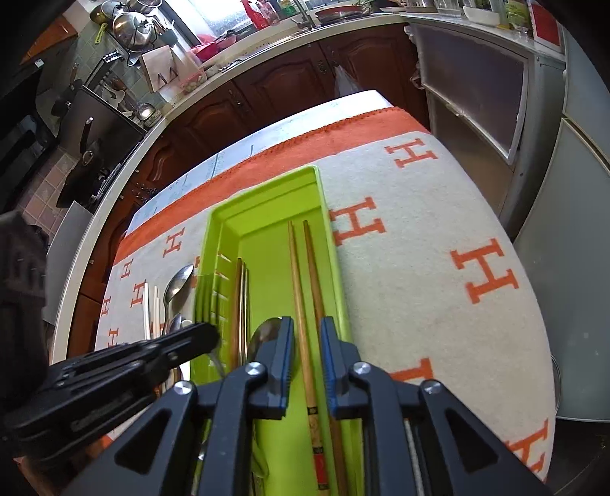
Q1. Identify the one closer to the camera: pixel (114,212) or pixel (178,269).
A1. Pixel (178,269) is closer.

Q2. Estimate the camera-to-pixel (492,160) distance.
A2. 46.7 cm from the camera.

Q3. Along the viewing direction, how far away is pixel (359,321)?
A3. It's about 16.2 cm away.

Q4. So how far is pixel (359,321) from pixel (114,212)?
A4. Around 74.2 cm, point to point.

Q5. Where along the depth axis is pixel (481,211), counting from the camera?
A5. Depth: 15.7 cm.

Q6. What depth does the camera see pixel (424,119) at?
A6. Close to 83.2 cm.

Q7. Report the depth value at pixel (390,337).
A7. 14.7 cm.

